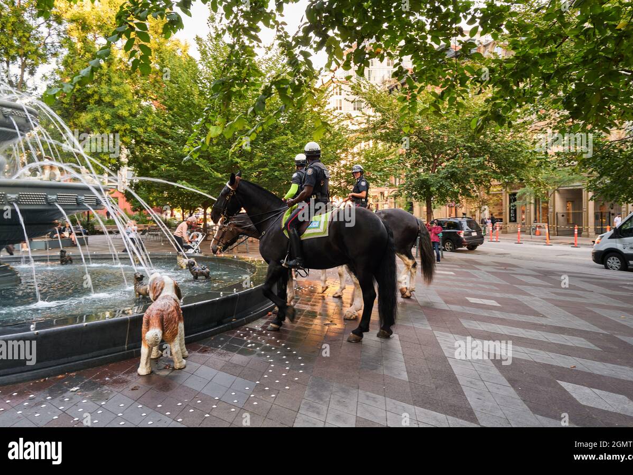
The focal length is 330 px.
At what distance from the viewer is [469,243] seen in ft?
68.7

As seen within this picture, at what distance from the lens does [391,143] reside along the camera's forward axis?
21.4 meters

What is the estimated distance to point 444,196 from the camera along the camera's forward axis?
20.4 meters

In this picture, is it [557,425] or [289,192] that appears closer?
[557,425]

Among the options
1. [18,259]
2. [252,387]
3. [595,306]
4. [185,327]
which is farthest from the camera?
[18,259]

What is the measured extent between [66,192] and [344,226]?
5631 millimetres

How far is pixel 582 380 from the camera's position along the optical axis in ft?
13.4

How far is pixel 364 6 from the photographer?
227 inches

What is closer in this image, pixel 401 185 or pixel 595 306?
pixel 595 306

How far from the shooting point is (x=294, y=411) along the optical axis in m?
3.43

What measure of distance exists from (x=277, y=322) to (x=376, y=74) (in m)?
75.0

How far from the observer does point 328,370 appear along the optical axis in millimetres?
4427

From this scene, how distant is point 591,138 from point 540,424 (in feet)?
41.9

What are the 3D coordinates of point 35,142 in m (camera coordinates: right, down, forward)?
(-17.57, -5.98, 21.47)

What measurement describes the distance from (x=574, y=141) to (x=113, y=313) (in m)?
15.6

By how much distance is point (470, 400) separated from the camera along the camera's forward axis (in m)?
3.62

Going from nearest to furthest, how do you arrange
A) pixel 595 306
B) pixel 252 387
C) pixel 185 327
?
1. pixel 252 387
2. pixel 185 327
3. pixel 595 306

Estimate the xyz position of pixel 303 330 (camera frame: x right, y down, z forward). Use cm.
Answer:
(-23, 169, 612)

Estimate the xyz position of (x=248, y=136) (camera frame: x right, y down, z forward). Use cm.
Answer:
(-114, -170, 568)

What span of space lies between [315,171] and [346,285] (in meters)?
5.64

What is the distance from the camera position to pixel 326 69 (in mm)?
5925

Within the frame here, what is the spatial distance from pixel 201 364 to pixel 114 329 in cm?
122
